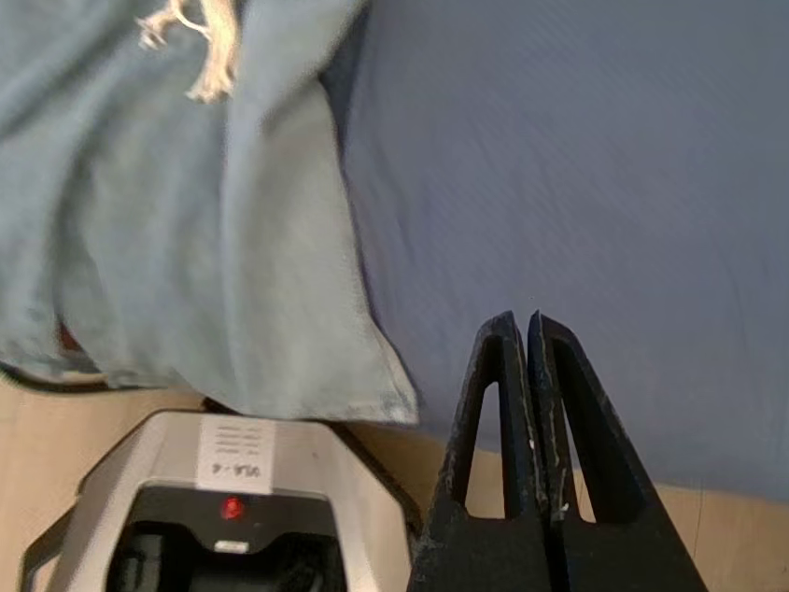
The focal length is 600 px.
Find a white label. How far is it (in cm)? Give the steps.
Location: (236, 442)
Edges: (198, 451), (271, 457)
Size in the image = √((271 - 198)² + (457 - 451)²) = 73 px
Real size ≈ 11.2 cm
Distance from the camera = focal length · real size / size in the image = 600 · 11.2 / 73 = 92.1 cm
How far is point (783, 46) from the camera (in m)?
0.414
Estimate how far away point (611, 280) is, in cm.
42.5
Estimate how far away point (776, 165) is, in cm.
41.3
